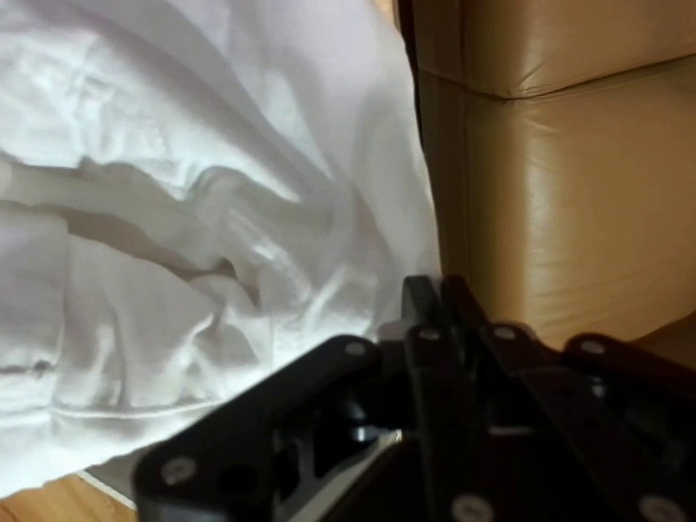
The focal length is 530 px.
[INFO] the surface at column 663, row 385 depth estimate: 107 mm.
[INFO] the surface at column 667, row 65 distance from viewpoint: 839 mm.
[INFO] range to the surface at column 303, row 485: 107 mm.
[INFO] nearer to lens (the surface at column 456, row 365 / the surface at column 551, row 75): The surface at column 456, row 365.
